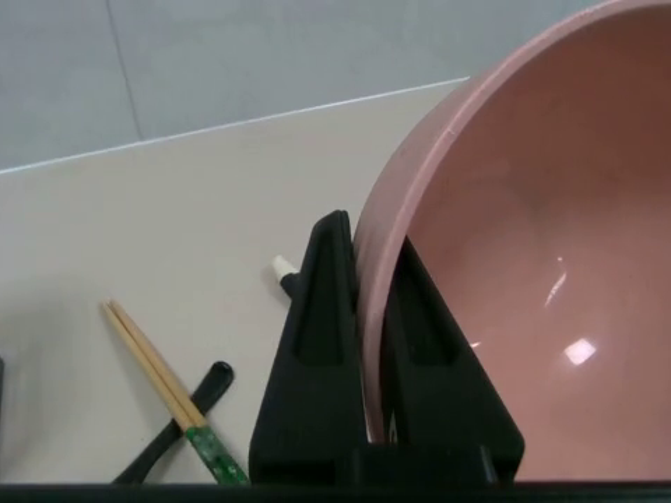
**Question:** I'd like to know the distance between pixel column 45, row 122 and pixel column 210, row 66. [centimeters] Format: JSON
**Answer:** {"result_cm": 21.2}

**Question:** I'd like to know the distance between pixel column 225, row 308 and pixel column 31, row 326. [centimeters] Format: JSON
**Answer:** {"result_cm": 15.6}

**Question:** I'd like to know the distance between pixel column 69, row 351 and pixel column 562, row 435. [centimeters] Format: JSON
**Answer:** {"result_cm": 33.7}

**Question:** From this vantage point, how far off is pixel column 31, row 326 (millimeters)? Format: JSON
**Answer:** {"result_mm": 361}

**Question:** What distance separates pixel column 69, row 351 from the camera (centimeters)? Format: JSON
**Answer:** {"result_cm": 34.1}

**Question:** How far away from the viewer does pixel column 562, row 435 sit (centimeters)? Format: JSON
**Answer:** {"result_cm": 15.1}

